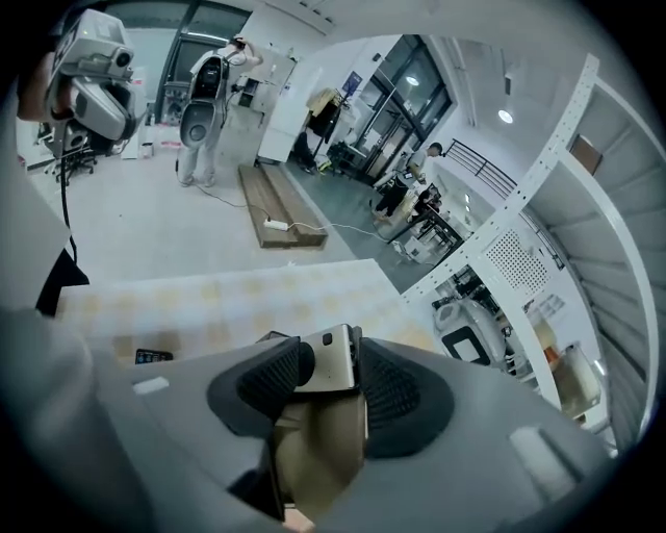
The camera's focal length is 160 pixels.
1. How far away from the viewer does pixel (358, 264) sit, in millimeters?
About 499mm.
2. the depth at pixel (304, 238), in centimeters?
154.0cm from the camera.
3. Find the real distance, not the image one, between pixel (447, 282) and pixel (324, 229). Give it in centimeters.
244.3cm or so.
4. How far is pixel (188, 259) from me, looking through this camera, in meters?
I'd say 0.985m.
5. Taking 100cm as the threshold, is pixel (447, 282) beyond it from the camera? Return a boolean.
true
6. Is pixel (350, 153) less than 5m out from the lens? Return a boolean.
true
